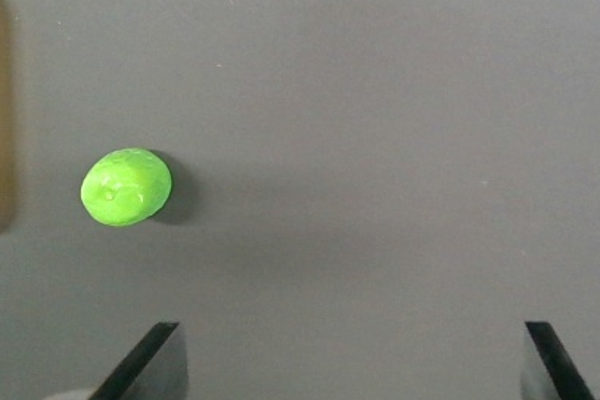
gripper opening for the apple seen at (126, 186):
81 mm
